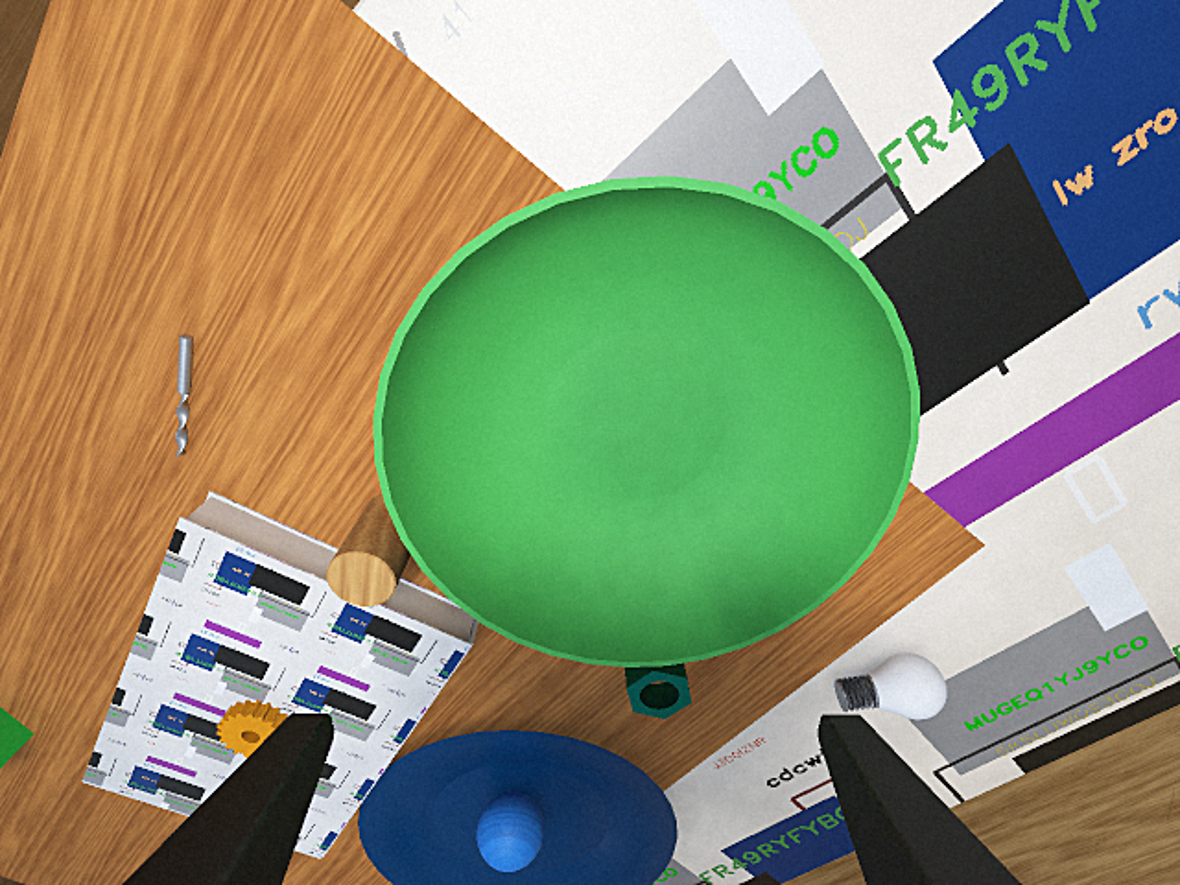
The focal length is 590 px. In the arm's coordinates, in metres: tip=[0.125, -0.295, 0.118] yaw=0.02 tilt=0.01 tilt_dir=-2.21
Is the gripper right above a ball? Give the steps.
Ball: at (509, 832)
Where the gripper would land: (583, 405)
Gap right in the picture ≈ -0.039 m
Gap up in the picture ≈ -0.249 m
Picture right, in the arm's axes = (cos(yaw), sin(yaw)) = (cos(0.02), sin(0.02)) = (1.000, 0.020)
Picture up, in the arm's axes = (-sin(yaw), cos(yaw)) = (-0.020, 1.000)
Move = gap right · picture right + gap up · picture up = -0.039 · (1.000, 0.020) + (-0.249) · (-0.020, 1.000) = (-0.034, -0.250) m
Target = tip + move = (0.125, -0.295) + (-0.034, -0.250) = (0.091, -0.545) m
Distance to move = √((-0.034)² + (-0.250)²) = 0.252 m
Lined up (within 0.02 m)? 0.252 ≥ 0.02, so no
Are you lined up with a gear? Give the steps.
Gear: at (247, 725)
Where the gripper would land: (583, 405)
Gap right in the picture ≈ -0.168 m
Gap up in the picture ≈ -0.167 m
Picture right, in the arm's axes = (cos(yaw), sin(yaw)) = (cos(0.02), sin(0.02)) = (1.000, 0.020)
Picture up, in the arm's axes = (-sin(yaw), cos(yaw)) = (-0.020, 1.000)
Move = gap right · picture right + gap up · picture up = -0.168 · (1.000, 0.020) + (-0.167) · (-0.020, 1.000) = (-0.165, -0.170) m
Target = tip + move = (0.125, -0.295) + (-0.165, -0.170) = (-0.040, -0.465) m
Distance to move = √((-0.165)² + (-0.170)²) = 0.237 m
Lined up (within 0.02 m)? 0.237 ≥ 0.02, so no
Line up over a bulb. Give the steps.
Bulb: at (896, 688)
Where the gripper would land: (583, 405)
Gap right in the picture ≈ 0.161 m
Gap up in the picture ≈ -0.144 m
Picture right, in the arm's axes = (cos(yaw), sin(yaw)) = (cos(0.02), sin(0.02)) = (1.000, 0.020)
Picture up, in the arm's axes = (-sin(yaw), cos(yaw)) = (-0.020, 1.000)
Move = gap right · picture right + gap up · picture up = 0.161 · (1.000, 0.020) + (-0.144) · (-0.020, 1.000) = (0.164, -0.141) m
Target = tip + move = (0.125, -0.295) + (0.164, -0.141) = (0.289, -0.436) m
Distance to move = √(0.164² + (-0.141)²) = 0.216 m
Lined up before moving (within 0.02 m)? 0.216 ≥ 0.02, so no
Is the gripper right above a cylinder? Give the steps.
Cylinder: at (369, 559)
Where the gripper would land: (583, 405)
Gap right in the picture ≈ -0.085 m
Gap up in the picture ≈ -0.050 m
Picture right, in the arm's axes = (cos(yaw), sin(yaw)) = (cos(0.02), sin(0.02)) = (1.000, 0.020)
Picture up, in the arm's axes = (-sin(yaw), cos(yaw)) = (-0.020, 1.000)
Move = gap right · picture right + gap up · picture up = -0.085 · (1.000, 0.020) + (-0.050) · (-0.020, 1.000) = (-0.084, -0.052) m
Target = tip + move = (0.125, -0.295) + (-0.084, -0.052) = (0.041, -0.347) m
Distance to move = √((-0.084)² + (-0.052)²) = 0.099 m
Lined up (within 0.02 m)? 0.099 ≥ 0.02, so no
